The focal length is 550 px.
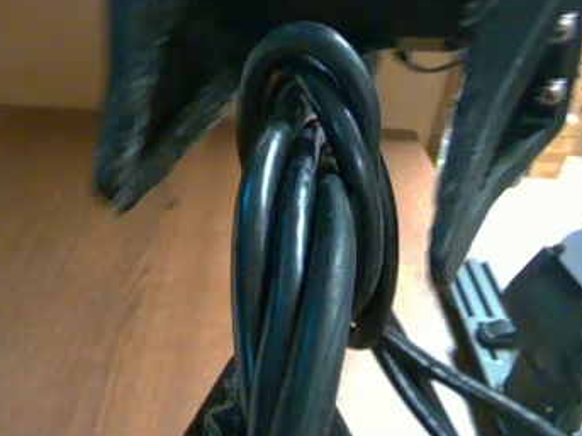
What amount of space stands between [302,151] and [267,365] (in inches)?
1.33

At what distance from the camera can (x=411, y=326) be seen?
568mm

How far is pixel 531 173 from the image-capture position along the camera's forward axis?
8.096ft

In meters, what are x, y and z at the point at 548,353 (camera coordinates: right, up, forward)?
(0.179, -0.094, 0.388)

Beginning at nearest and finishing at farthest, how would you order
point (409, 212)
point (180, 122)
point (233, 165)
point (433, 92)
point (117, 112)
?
point (117, 112) → point (180, 122) → point (409, 212) → point (233, 165) → point (433, 92)

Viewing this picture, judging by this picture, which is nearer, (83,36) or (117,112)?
(117,112)

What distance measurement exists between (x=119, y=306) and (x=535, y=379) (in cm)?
37.9

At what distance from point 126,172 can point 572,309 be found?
33.2 centimetres

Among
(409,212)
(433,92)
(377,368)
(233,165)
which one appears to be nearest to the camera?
(377,368)

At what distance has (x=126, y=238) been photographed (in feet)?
2.08

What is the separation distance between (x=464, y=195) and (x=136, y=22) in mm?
99

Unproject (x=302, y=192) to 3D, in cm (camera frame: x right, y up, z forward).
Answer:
(0.2, 0.4, 8.4)

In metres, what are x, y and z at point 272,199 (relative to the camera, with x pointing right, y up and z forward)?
(-0.003, 0.003, 0.083)

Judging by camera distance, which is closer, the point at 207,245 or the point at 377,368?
the point at 377,368

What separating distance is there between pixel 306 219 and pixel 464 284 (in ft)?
1.82

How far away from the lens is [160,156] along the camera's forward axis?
16.7cm

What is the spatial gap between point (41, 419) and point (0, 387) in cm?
5.2

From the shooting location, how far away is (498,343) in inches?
20.45

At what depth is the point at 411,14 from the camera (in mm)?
159

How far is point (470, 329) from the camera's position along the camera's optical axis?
1.779ft

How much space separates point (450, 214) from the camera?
0.369ft

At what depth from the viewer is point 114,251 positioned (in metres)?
0.61
